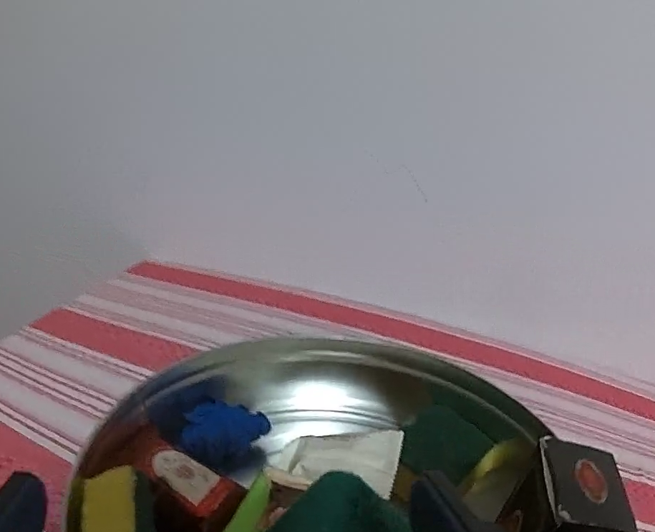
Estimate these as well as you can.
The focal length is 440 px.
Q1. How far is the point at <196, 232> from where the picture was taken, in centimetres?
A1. 63.7 centimetres, roughly.

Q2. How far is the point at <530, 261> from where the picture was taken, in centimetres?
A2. 50.9 centimetres, roughly.

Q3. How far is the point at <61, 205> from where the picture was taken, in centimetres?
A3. 70.0 centimetres, roughly.

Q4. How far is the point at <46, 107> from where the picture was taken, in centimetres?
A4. 64.7 centimetres, roughly.

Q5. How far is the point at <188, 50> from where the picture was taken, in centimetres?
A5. 55.4 centimetres, roughly.

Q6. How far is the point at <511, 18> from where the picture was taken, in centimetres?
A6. 42.9 centimetres, roughly.

